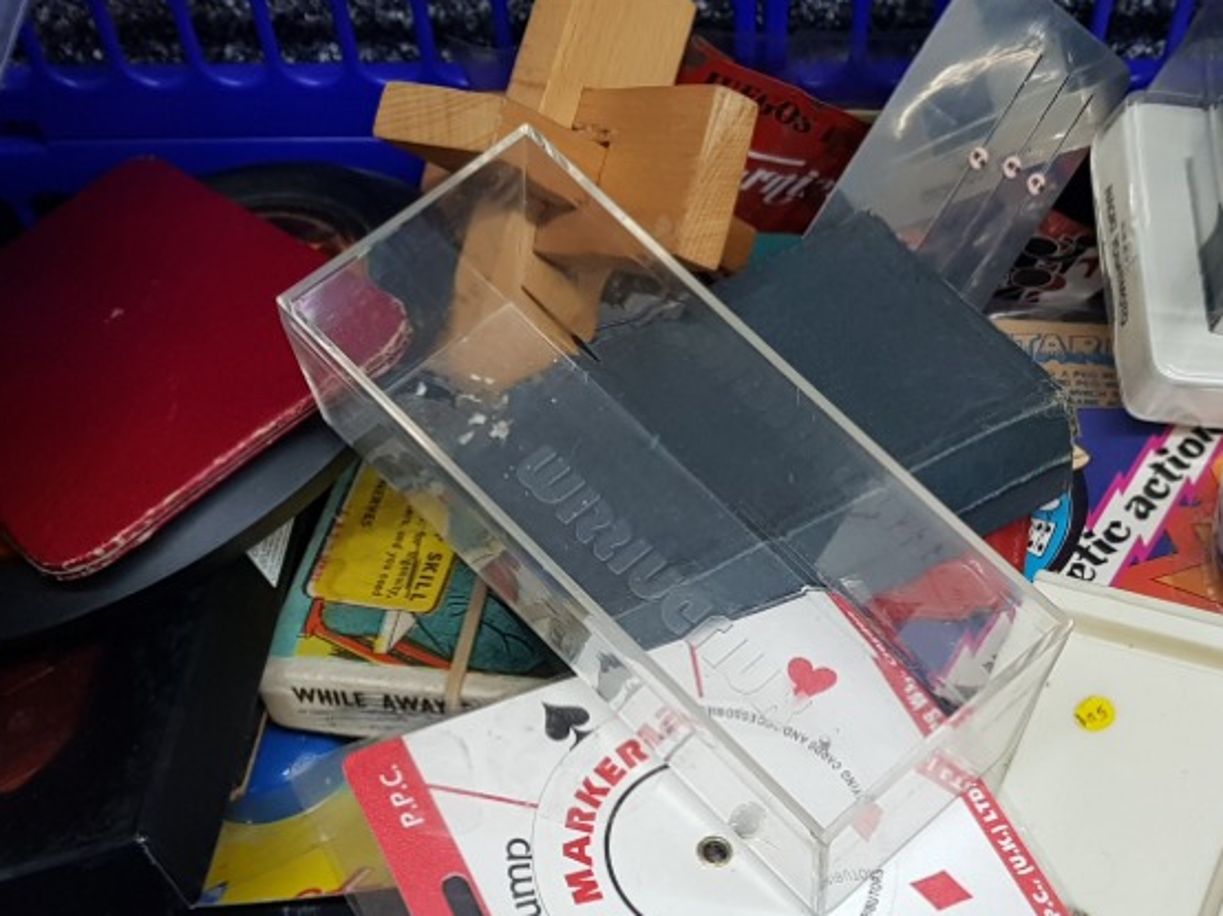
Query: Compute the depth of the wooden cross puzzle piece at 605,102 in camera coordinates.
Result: 19 in.
